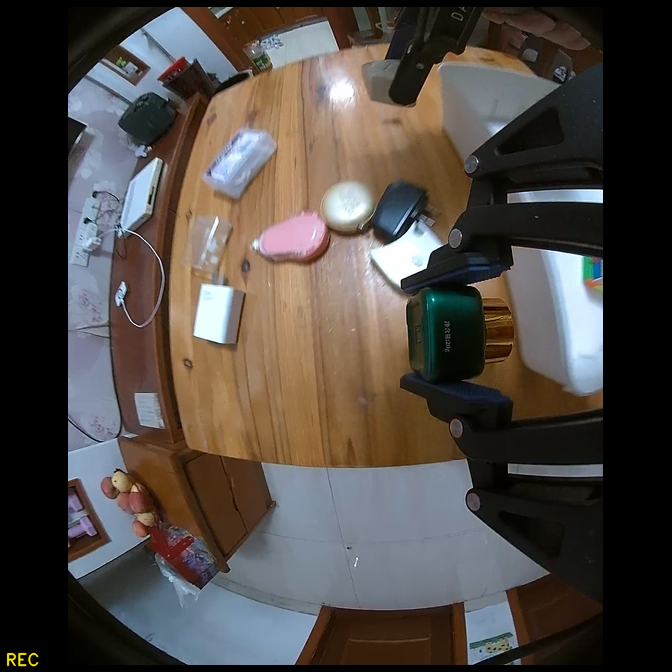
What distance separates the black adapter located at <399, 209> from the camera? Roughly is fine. 19 cm.
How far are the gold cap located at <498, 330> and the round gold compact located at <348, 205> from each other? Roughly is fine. 17 cm.
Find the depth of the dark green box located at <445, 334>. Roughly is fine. 9 cm.
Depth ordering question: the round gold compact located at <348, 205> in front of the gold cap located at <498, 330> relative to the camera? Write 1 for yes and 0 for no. 0
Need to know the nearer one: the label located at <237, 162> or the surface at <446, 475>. The label located at <237, 162>.
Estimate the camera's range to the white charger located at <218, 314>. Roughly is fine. 22 cm.
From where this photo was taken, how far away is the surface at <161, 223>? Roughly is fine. 69 cm.
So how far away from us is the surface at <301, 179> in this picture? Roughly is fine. 24 cm.
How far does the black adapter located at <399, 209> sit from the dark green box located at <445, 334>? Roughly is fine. 15 cm.
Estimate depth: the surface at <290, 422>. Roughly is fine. 23 cm.
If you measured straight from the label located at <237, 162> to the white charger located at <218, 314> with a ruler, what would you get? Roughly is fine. 18 cm.
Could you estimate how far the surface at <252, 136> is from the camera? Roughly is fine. 22 cm.
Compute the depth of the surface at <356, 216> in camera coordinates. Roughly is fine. 21 cm.
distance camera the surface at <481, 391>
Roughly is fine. 8 cm.
